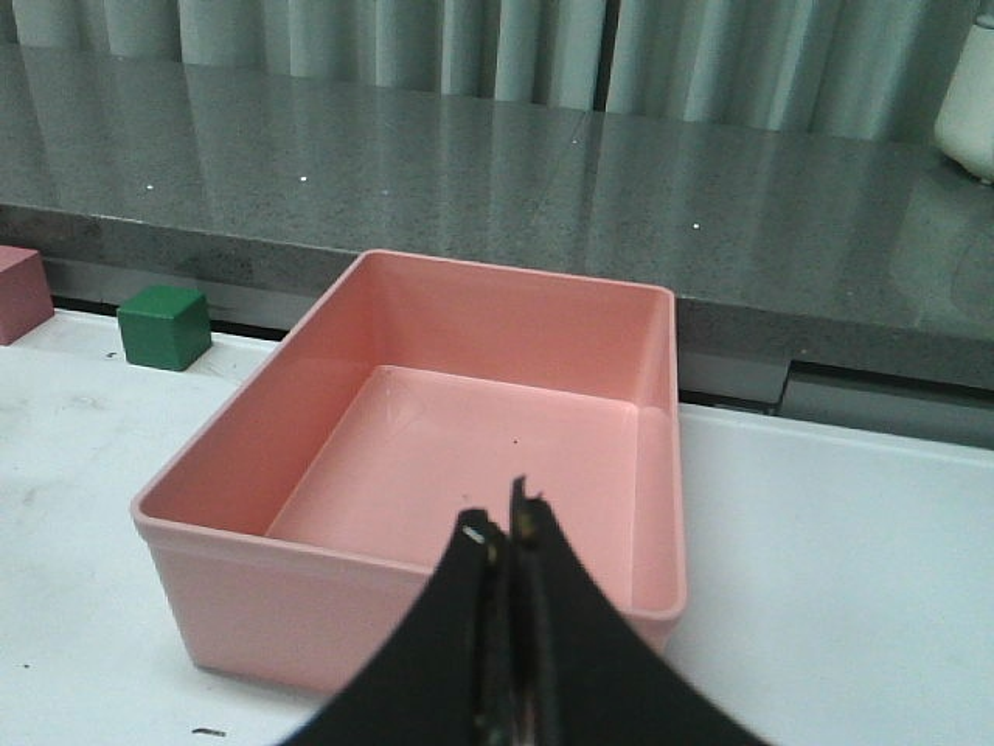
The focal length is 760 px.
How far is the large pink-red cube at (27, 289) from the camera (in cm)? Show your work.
Real span ≈ 6.8 cm
Opposite edges: (27, 249), (27, 331)
Span in the image = 331 − 249 = 82 px
Depth = focal length × real span / span in the image = 760 × 6.8 / 82 = 63.0 cm
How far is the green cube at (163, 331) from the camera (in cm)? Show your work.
Real span ≈ 6.7 cm
Opposite edges: (163, 286), (163, 369)
Span in the image = 369 − 286 = 83 px
Depth = focal length × real span / span in the image = 760 × 6.7 / 83 = 61.3 cm
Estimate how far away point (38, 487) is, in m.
0.488
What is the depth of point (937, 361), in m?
0.557
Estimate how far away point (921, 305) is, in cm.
58.8
